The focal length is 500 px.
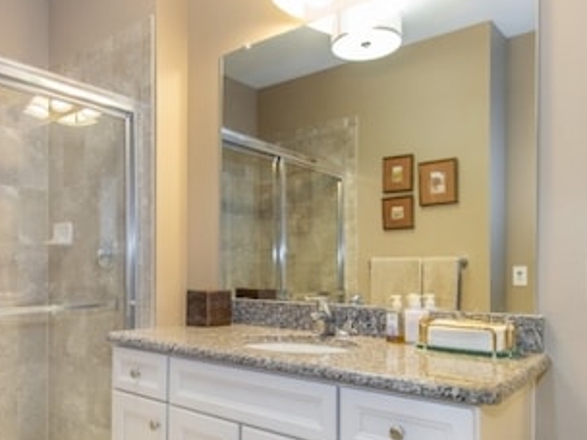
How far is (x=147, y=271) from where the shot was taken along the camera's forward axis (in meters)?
2.17

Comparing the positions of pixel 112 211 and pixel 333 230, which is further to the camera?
pixel 112 211

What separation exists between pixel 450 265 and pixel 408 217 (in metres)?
0.22

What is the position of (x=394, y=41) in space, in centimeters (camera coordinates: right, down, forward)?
(33, -60, 180)

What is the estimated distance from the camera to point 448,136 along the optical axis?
5.46 ft

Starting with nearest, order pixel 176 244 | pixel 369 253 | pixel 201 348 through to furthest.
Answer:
1. pixel 201 348
2. pixel 369 253
3. pixel 176 244

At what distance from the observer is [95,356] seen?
7.88 ft

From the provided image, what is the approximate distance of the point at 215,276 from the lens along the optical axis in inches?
85.3

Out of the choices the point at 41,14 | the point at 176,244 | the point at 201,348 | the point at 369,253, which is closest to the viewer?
the point at 201,348

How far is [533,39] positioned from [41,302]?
249 centimetres

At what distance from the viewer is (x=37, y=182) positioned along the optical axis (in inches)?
103

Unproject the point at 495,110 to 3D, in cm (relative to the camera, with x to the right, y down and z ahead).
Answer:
(59, -31, 158)

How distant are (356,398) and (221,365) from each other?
1.41ft

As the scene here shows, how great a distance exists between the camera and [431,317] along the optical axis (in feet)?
5.11

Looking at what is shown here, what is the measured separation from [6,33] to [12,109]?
1.56 ft

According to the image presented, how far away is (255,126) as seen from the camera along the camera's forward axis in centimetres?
216

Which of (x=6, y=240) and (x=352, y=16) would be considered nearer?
(x=352, y=16)

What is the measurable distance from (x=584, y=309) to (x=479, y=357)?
0.31 meters

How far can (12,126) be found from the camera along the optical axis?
2.50m

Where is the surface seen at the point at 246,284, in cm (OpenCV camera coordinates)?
(-21, 28, 212)

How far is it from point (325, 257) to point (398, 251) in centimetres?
30

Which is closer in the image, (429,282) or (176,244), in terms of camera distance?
(429,282)

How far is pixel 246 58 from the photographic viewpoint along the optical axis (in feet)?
7.07
